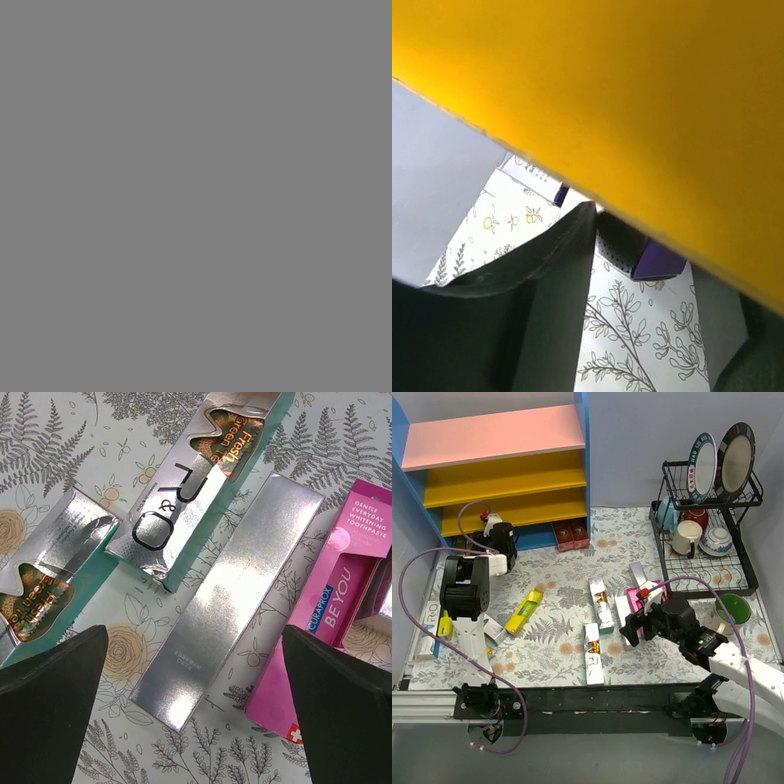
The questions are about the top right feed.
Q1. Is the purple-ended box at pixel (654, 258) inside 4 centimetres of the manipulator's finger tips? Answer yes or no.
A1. Yes

